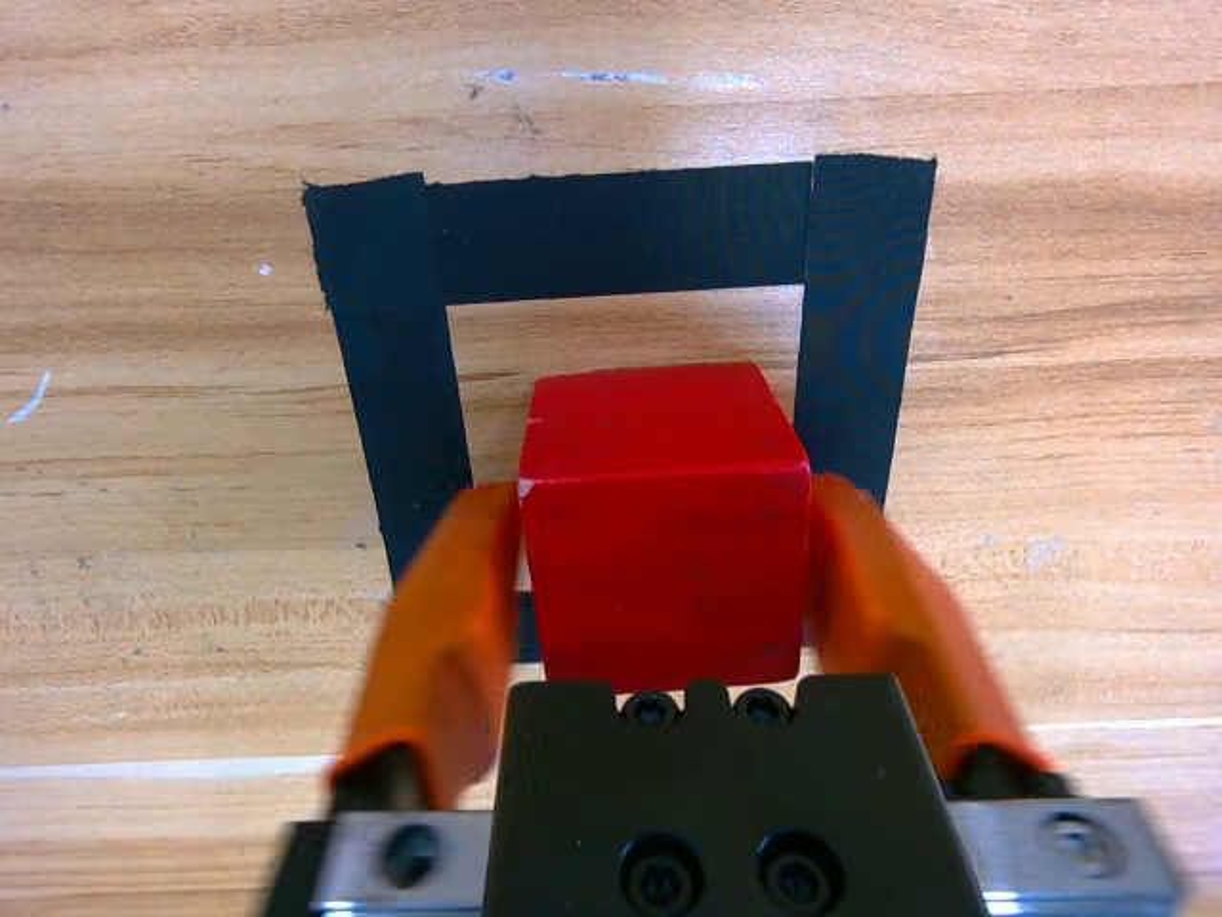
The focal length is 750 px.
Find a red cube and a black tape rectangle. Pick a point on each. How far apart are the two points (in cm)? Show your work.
Red cube: pixel (659, 535), depth ≈ 10.8 cm
Black tape rectangle: pixel (619, 230), depth ≈ 12.5 cm
Offset in the image plane ≈ 5.0 cm
Depth offset = 12.5 - 10.8 = 1.7 cm
Total distance = √(offset in the image plane² + depth offset²) = √(5.0² + 1.7²) = 5.3 cm
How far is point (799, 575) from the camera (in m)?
0.112
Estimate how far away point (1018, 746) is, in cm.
8.4
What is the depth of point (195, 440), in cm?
14.2
